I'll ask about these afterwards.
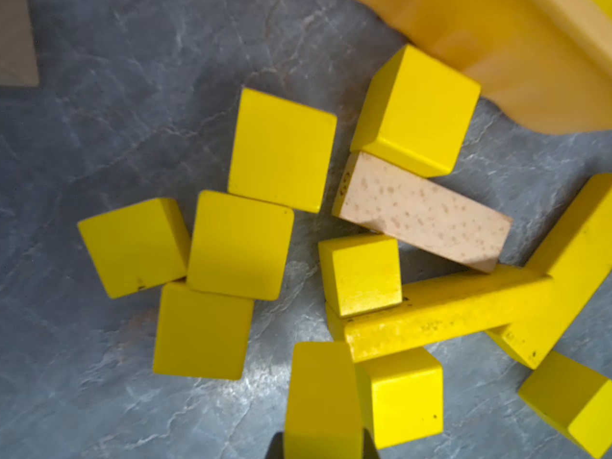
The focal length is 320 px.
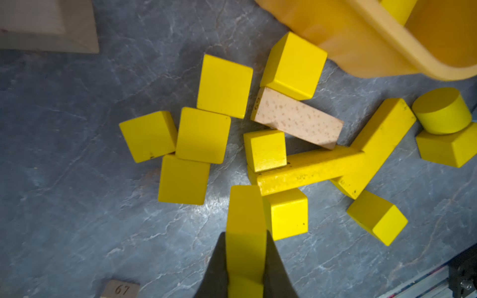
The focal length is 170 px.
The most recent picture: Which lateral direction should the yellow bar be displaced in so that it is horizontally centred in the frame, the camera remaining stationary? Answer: Left
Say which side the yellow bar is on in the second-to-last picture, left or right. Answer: Right
